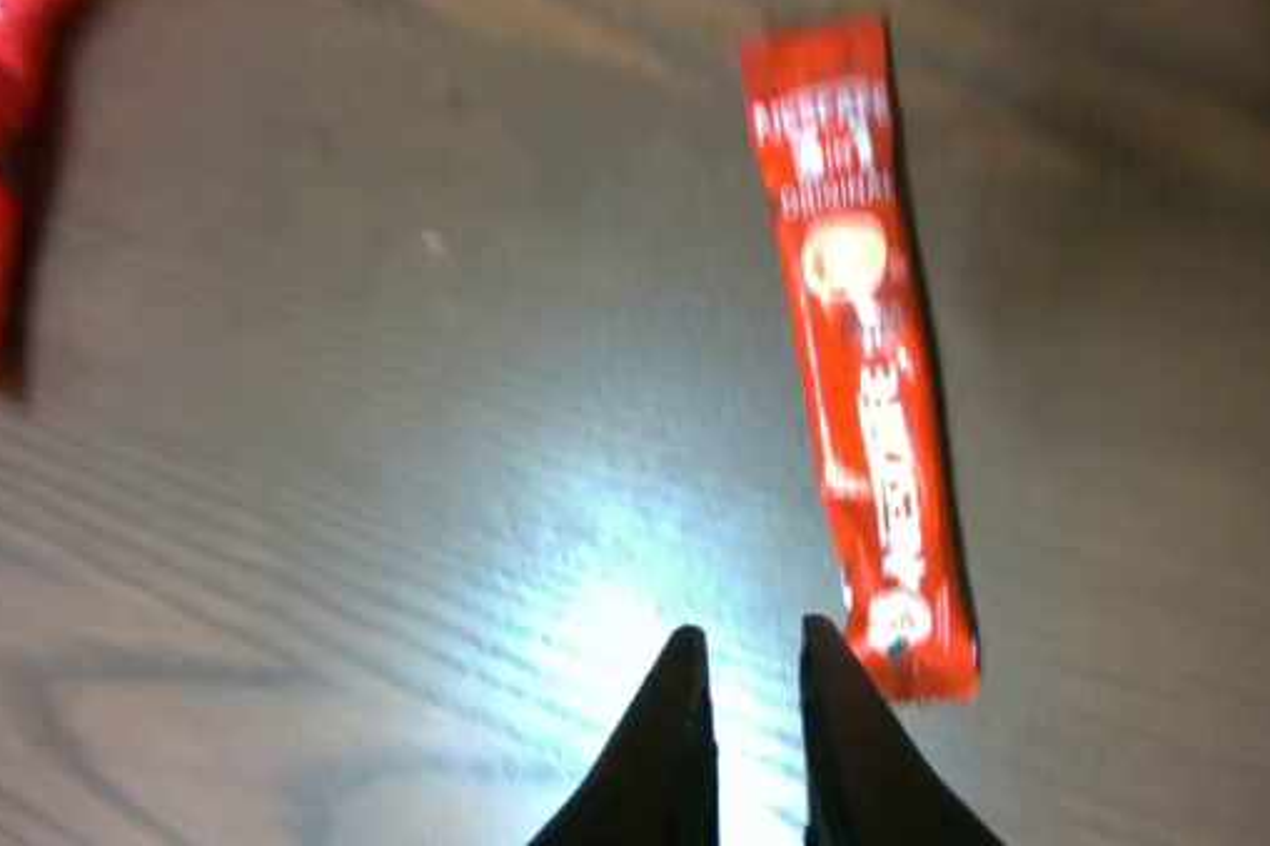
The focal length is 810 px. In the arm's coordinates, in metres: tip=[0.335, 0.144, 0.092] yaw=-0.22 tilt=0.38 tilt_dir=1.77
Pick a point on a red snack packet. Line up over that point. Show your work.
Red snack packet: pixel (817, 71)
Spot straight below the gripper: (805, 502)
Offset right in the image ~ 0.003 m
Offset up in the image ~ 0.101 m
Image right, in the arm's axes = (cos(yaw), sin(yaw)) = (cos(-0.22), sin(-0.22)) = (0.976, -0.218)
Image up, in the arm's axes = (-sin(yaw), cos(yaw)) = (0.218, 0.976)
Move = offset right * image right + offset up * image up = 0.003 * (0.976, -0.218) + 0.101 * (0.218, 0.976) = (0.025, 0.098) m
Goal = tip + move = (0.335, 0.144) + (0.025, 0.098) = (0.360, 0.242) m
Distance to move = sqrt(0.025**2 + 0.098**2) = 0.101 m
Already lined up (within 0.02 m)? 0.101 >= 0.02, so no
